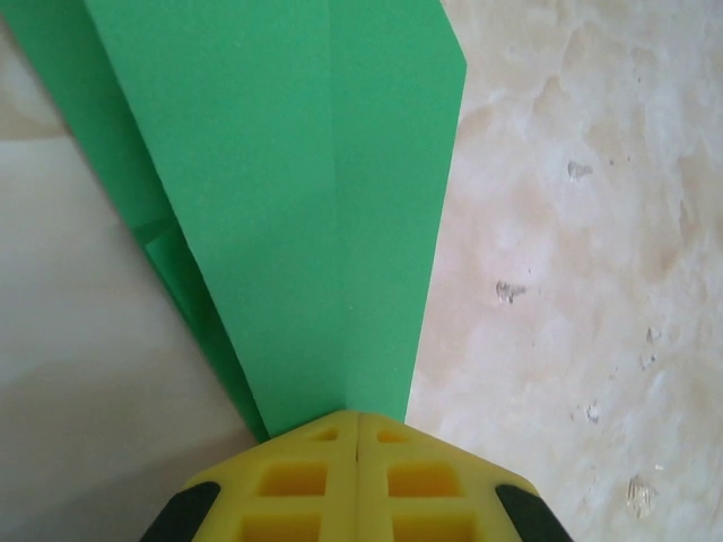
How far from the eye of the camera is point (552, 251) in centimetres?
13.6

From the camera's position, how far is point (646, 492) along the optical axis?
0.519 feet

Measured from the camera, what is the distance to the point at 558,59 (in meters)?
0.143

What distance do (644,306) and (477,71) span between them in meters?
0.109

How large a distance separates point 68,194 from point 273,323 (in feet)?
0.132

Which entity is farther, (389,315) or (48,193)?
(389,315)

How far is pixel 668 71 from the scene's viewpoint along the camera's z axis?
0.182 metres

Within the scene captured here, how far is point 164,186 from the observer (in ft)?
0.230

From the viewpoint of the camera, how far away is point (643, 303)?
0.163m

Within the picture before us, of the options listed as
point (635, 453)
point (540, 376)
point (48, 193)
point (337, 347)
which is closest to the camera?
point (48, 193)

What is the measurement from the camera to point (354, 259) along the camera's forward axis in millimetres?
96

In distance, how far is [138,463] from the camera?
0.075 meters

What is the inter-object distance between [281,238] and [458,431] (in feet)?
0.227

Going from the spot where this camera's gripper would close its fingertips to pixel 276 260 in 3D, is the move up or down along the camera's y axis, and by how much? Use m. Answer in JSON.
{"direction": "up", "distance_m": 0.037}

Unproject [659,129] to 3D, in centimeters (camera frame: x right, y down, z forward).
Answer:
(12.2, -5.8, 17.6)

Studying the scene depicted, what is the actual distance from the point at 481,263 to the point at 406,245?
2.8cm

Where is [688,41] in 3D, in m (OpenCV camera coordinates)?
(0.146, -0.102, 0.193)

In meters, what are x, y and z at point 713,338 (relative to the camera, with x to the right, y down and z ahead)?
(0.158, 0.028, 0.193)

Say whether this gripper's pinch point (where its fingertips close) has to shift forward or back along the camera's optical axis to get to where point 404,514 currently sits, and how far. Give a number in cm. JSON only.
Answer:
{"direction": "back", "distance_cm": 3.6}

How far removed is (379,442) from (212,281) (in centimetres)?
4.0

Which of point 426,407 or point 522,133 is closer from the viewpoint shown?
point 426,407

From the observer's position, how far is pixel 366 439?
0.256ft

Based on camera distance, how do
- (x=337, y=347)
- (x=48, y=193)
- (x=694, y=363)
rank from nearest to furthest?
(x=48, y=193) < (x=337, y=347) < (x=694, y=363)

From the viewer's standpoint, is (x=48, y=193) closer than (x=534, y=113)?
Yes

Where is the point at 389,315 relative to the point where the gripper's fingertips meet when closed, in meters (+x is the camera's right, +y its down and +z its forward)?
(0.007, -0.025, 0.008)

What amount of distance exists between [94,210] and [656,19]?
21.7cm

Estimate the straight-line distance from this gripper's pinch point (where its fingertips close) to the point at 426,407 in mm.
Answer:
22
